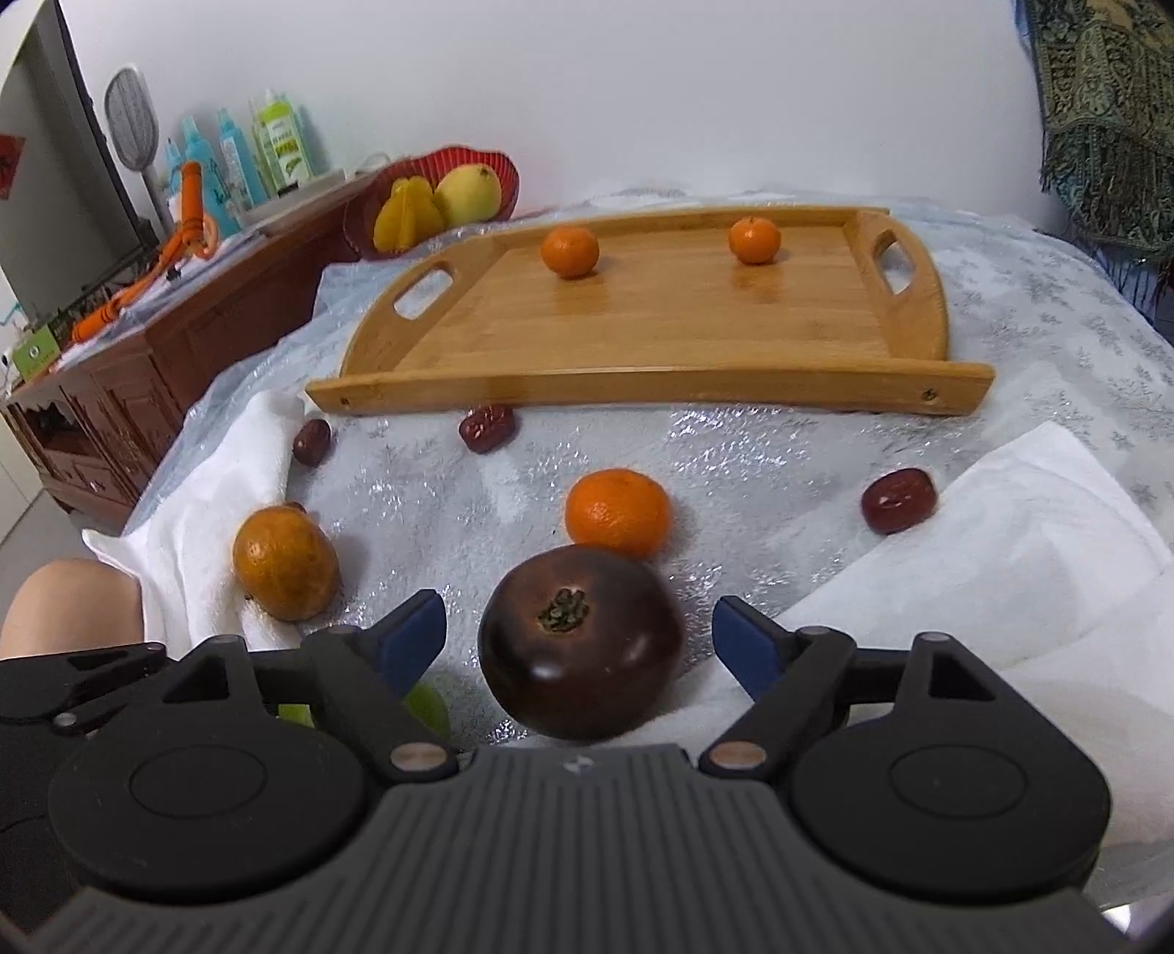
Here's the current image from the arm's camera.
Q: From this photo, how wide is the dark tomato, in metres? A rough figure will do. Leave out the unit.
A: 0.05
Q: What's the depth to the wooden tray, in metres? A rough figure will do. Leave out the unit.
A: 0.31
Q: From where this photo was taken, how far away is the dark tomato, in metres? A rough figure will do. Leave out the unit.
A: 0.13
